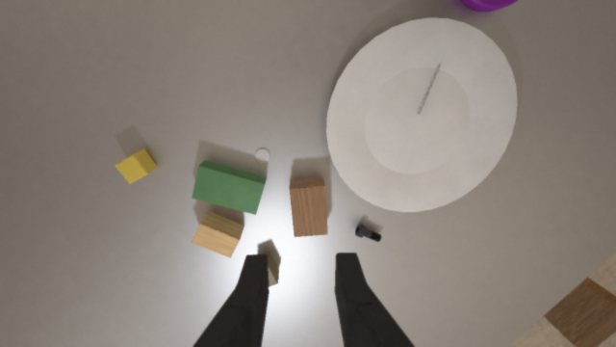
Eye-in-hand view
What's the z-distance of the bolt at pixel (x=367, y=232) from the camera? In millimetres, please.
405 mm

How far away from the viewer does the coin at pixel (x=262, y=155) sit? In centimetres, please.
37.5 cm

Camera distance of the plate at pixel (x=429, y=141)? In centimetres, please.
37.6 cm

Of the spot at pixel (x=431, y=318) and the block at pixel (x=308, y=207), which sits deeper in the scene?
the spot at pixel (x=431, y=318)

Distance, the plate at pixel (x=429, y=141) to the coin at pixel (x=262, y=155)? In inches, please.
8.7 in

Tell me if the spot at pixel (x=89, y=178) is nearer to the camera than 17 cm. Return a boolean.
false

